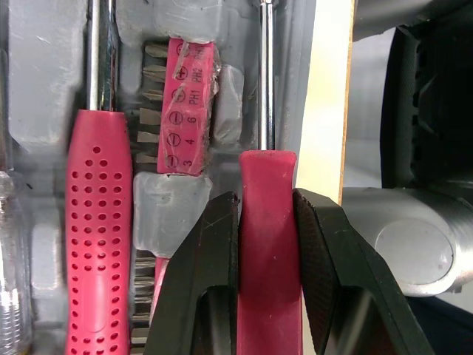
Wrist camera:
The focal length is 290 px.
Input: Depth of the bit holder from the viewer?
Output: About 0.103 metres
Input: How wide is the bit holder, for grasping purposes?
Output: About 0.017 metres
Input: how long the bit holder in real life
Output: About 0.046 metres
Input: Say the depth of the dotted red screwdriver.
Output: About 0.096 metres
